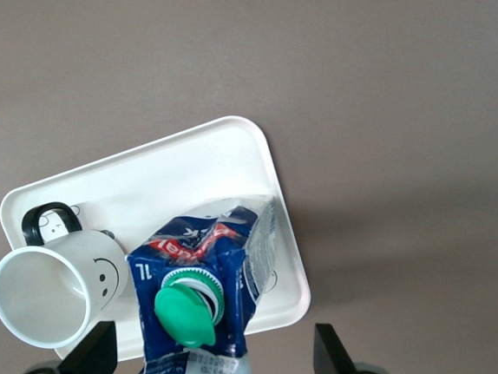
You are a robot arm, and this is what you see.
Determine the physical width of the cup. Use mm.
92 mm

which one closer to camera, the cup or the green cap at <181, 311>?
The green cap

